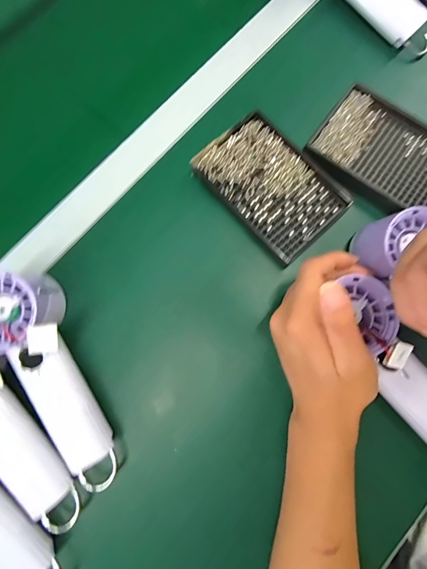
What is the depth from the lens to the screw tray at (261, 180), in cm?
32.7
